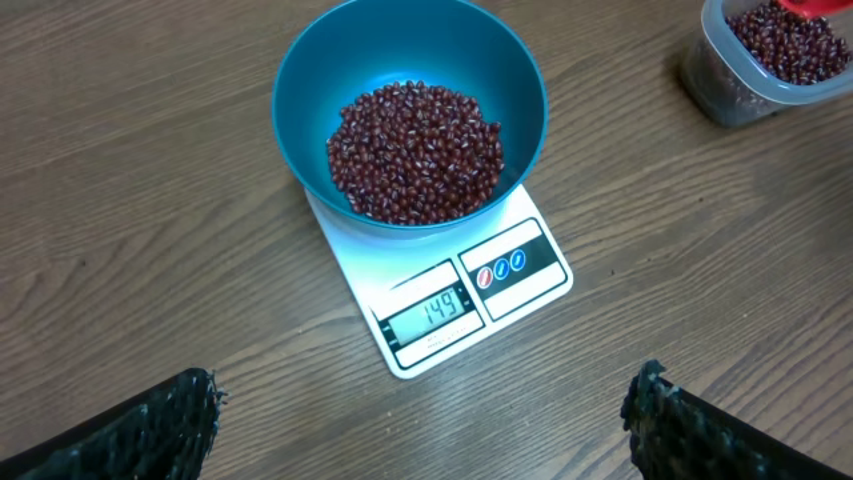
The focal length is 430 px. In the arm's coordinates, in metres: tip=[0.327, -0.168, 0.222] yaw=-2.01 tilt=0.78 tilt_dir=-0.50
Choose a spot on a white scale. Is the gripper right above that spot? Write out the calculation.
White scale: pixel (445, 286)
Spot straight below the gripper: (407, 389)
Offset right in the image ≈ 0.025 m
Offset up in the image ≈ 0.073 m
Image right, in the arm's axes = (cos(yaw), sin(yaw)) = (cos(-2.01), sin(-2.01)) = (-0.425, -0.905)
Image up, in the arm's axes = (-sin(yaw), cos(yaw)) = (0.905, -0.425)
Move = offset right · image right + offset up · image up = 0.025 · (-0.425, -0.905) + 0.073 · (0.905, -0.425) = (0.055, -0.054) m
Goal = tip + move = (0.327, -0.168) + (0.055, -0.054) = (0.382, -0.222) m
Length of the move = √(0.055² + (-0.054)²) = 0.077 m
Lined up (within 0.02 m)? 0.077 ≥ 0.02, so no
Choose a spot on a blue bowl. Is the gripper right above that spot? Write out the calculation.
Blue bowl: pixel (380, 42)
Spot straight below the gripper: (407, 389)
Offset right in the image ≈ -0.027 m
Offset up in the image ≈ 0.239 m
Image right, in the arm's axes = (cos(yaw), sin(yaw)) = (cos(-2.01), sin(-2.01)) = (-0.425, -0.905)
Image up, in the arm's axes = (-sin(yaw), cos(yaw)) = (0.905, -0.425)
Move = offset right · image right + offset up · image up = -0.027 · (-0.425, -0.905) + 0.239 · (0.905, -0.425) = (0.228, -0.077) m
Goal = tip + move = (0.327, -0.168) + (0.228, -0.077) = (0.555, -0.245) m
Length of the move = √(0.228² + (-0.077)²) = 0.241 m
Lined up (within 0.02 m)? 0.241 ≥ 0.02, so no
